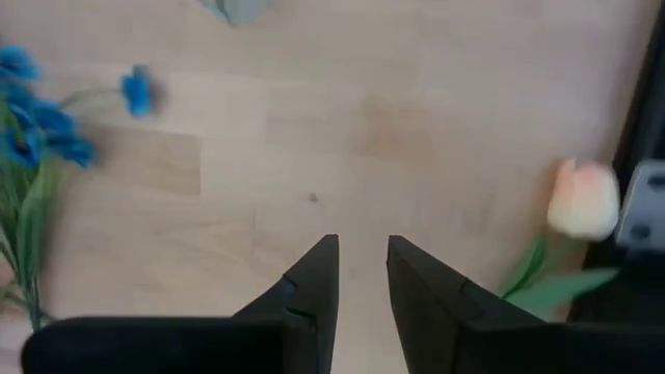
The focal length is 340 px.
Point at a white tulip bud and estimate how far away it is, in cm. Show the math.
Position in the image: (583, 212)
Edge pixels: (577, 238), (595, 163)
Size in the image = √((595 - 577)² + (238 - 163)²) = 77 px
True size ≈ 5.1 cm
Distance = focal length × true size / size in the image = 340 × 5.1 / 77 = 22.5 cm
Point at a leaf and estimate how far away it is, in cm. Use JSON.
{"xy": [557, 290], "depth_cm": 23.0}
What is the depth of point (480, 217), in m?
0.239
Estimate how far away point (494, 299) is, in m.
0.064
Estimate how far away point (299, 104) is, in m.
0.241
